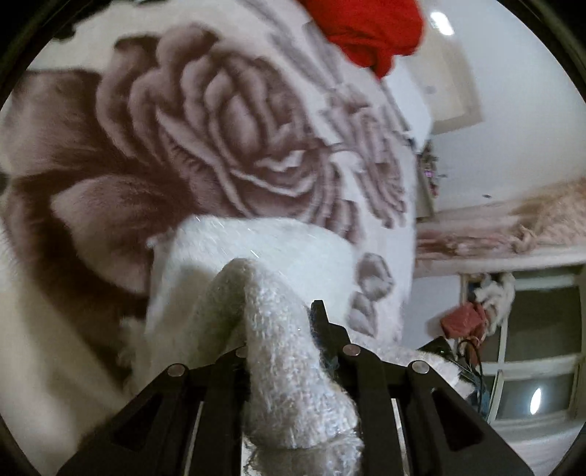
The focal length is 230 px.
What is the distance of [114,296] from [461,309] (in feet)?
5.144

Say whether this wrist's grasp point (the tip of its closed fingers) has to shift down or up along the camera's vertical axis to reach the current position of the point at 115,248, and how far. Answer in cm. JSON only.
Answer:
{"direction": "up", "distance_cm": 3.7}

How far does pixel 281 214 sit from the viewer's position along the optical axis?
0.249 meters

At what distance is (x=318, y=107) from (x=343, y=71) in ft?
0.924

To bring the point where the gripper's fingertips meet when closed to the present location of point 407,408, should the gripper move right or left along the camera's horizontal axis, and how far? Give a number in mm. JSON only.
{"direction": "right", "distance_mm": 39}

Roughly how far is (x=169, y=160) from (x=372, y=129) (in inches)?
22.66

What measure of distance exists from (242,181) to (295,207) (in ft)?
0.265

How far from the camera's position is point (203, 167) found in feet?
0.576

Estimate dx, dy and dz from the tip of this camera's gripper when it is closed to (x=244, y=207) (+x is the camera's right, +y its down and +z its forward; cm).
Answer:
(-4.8, -7.8, 7.9)

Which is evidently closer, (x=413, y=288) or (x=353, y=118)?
(x=353, y=118)

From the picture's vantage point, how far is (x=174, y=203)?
15.6cm

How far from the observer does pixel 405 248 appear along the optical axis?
64.2 centimetres

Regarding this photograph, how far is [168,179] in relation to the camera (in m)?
0.151

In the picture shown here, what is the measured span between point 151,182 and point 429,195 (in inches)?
62.01

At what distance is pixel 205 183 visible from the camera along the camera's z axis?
17.7 centimetres

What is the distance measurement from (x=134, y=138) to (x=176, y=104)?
5.5 centimetres

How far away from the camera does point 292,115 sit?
27.6cm

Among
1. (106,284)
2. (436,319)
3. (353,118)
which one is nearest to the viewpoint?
(106,284)

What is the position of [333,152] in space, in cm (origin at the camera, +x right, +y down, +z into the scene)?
(6.7, -17.2, 35.5)

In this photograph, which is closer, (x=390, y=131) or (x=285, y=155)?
(x=285, y=155)

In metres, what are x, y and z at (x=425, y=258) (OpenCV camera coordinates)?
(0.899, 0.041, 1.353)

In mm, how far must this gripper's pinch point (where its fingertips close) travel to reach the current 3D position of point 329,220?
216

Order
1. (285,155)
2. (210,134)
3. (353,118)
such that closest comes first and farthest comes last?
(210,134) < (285,155) < (353,118)

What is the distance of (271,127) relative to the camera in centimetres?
24.4

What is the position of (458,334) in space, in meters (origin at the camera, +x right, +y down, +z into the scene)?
(1.003, 0.502, 1.035)

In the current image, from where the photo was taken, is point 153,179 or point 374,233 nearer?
point 153,179

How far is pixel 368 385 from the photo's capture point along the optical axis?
61 millimetres
